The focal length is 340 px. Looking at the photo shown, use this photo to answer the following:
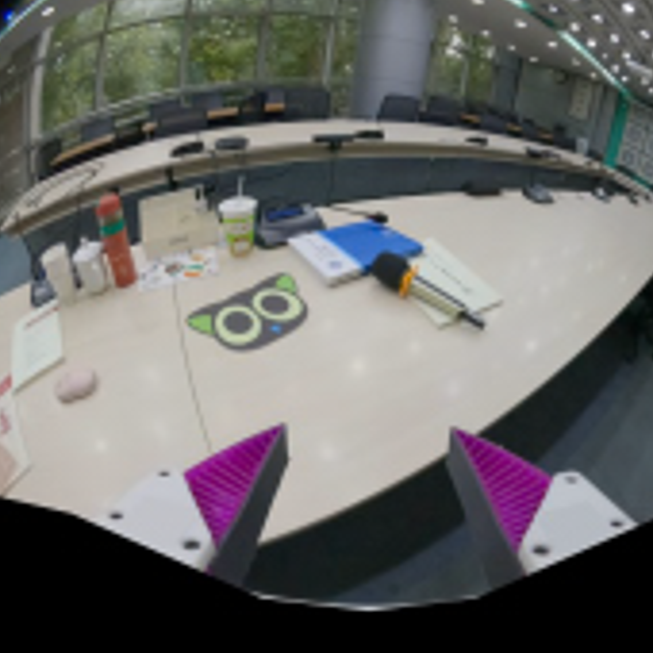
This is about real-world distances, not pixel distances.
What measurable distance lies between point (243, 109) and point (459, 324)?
9.602 feet

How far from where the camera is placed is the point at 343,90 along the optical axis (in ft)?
16.437

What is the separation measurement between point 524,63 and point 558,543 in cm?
1002.0

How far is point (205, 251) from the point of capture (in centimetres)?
83.0

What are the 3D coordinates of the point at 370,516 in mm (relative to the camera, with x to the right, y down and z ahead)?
(134, 673, 1041)

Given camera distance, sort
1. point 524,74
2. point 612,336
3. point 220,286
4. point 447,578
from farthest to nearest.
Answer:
point 524,74 > point 612,336 > point 447,578 > point 220,286

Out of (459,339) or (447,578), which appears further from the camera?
(447,578)

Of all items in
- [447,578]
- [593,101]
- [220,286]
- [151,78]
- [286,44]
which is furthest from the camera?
[593,101]

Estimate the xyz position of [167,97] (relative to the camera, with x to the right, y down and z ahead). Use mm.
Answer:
(-2576, -3350, 3745)

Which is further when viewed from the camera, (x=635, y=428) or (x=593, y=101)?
(x=593, y=101)

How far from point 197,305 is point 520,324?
70.3cm

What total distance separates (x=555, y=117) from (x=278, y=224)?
30.004 ft

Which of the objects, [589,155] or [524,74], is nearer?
[589,155]

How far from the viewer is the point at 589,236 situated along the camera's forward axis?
1.133 m

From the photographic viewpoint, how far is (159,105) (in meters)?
3.255

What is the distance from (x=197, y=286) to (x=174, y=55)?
201.19 inches

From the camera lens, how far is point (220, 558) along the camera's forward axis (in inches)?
2.83

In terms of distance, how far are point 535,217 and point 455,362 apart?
1.058 meters

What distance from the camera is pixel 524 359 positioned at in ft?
1.913

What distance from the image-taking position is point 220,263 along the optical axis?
79.0 cm

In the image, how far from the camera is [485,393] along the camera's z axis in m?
0.525

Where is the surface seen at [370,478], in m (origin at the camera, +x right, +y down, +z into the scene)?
(0.054, 0.206, 0.420)

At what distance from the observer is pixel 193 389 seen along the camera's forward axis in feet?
1.704
